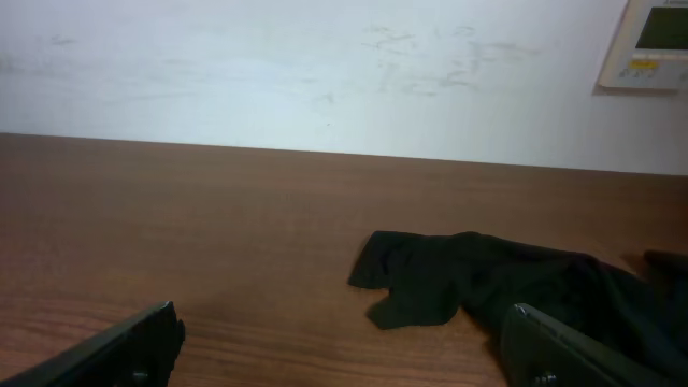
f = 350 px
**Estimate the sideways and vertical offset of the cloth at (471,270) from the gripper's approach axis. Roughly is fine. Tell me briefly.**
Shift 123 mm right and 134 mm down.

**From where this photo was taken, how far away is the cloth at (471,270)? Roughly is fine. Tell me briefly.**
It's about 333 mm away.

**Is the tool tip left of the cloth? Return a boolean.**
true

